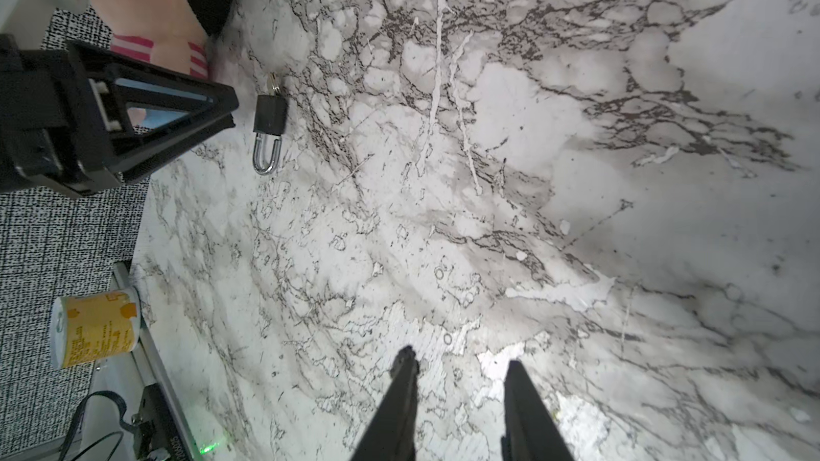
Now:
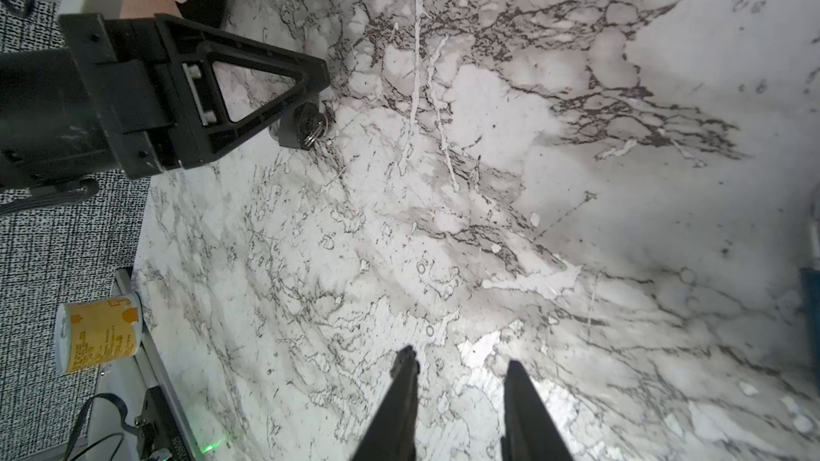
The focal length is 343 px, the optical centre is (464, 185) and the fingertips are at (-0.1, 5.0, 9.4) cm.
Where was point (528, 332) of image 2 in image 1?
[555, 345]
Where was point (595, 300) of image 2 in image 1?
[630, 314]
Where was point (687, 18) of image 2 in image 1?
[738, 20]
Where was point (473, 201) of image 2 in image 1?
[498, 206]
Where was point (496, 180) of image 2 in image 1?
[522, 184]
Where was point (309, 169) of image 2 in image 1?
[320, 166]
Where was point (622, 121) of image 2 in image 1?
[663, 127]
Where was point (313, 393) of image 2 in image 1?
[320, 398]
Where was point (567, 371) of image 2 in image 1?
[597, 388]
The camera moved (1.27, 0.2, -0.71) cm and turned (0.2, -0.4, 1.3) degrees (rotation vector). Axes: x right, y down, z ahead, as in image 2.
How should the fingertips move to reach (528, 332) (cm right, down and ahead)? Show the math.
Match in image 1: (555, 345)
Lens distortion: small
Corrected for the turn = (555, 345) rotated by (-0.2, 0.4, -1.3) degrees = (561, 345)
Disparity in x = 561 - 528 = 33 px
Pixels from centre = 561 - 464 = 97 px
Depth = (focal length · move right - pixels from centre · move ahead) / disparity = (343 · 1.27 - 97 · (-0.71)) / 33 = (435.61 - (-68.87)) / 33 = 504.48 / 33 = 15.3 cm
Right of the camera ≈ 2.9 cm
Down from the camera ≈ 6.2 cm
From the fingertips = (right, down, depth) - fingertips = (2.9, 6.2, 15.3) - (-0.1, 5.0, 9.4) = (3.0, 1.2, 5.9) cm
Is that point where the fingertips would close? no
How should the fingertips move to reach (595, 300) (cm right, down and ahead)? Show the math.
Match in image 1: (630, 314)
Lens distortion: small
Corrected for the turn = (630, 314) rotated by (-0.2, 0.4, -1.3) degrees = (636, 312)
Disparity in x = 636 - 595 = 41 px
Pixels from centre = 636 - 464 = 172 px
Depth = (focal length · move right - pixels from centre · move ahead) / disparity = (343 · 1.27 - 172 · (-0.71)) / 41 = (435.61 - (-122.12)) / 41 = 557.73 / 41 = 13.6 cm
Right of the camera ≈ 5.2 cm
Down from the camera ≈ 4.3 cm
From the fingertips = (right, down, depth) - fingertips = (5.2, 4.3, 13.6) - (-0.1, 5.0, 9.4) = (5.3, -0.7, 4.2) cm
Is that point where the fingertips would close? no
